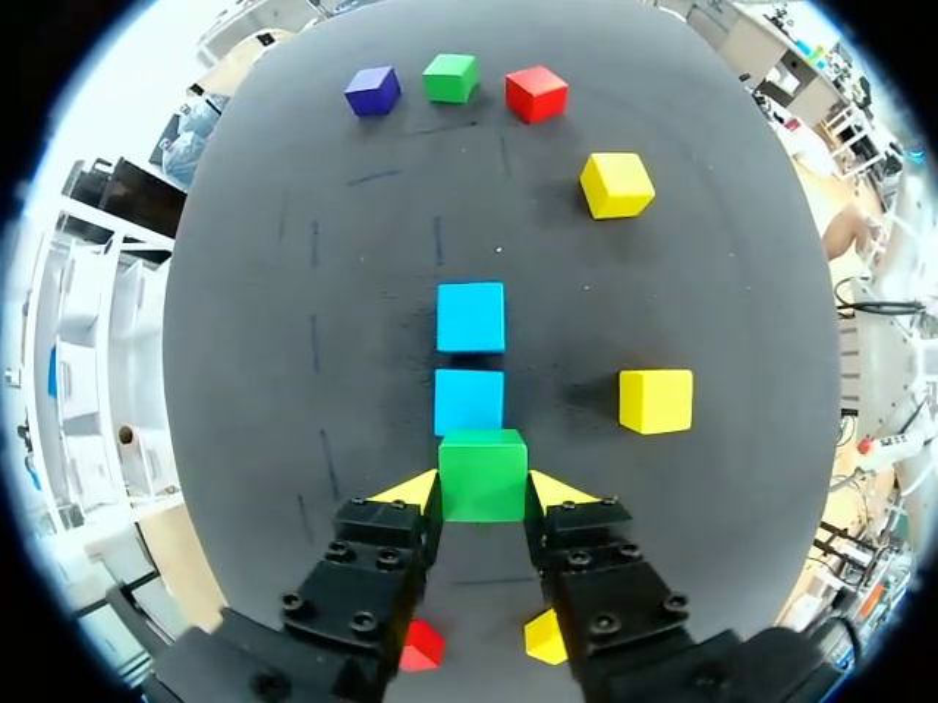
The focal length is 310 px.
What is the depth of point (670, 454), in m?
0.155
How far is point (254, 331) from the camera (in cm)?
17.3
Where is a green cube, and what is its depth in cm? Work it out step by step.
Position in the image: (482, 472)
Edges: (438, 476), (528, 476)
Apparent span = 528 - 438 = 90 px
Real span: about 3.0 cm
Distance = focal length * real span / apparent span = 310 * 3.0 / 90 = 10.3 cm
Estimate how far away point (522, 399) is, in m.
0.161
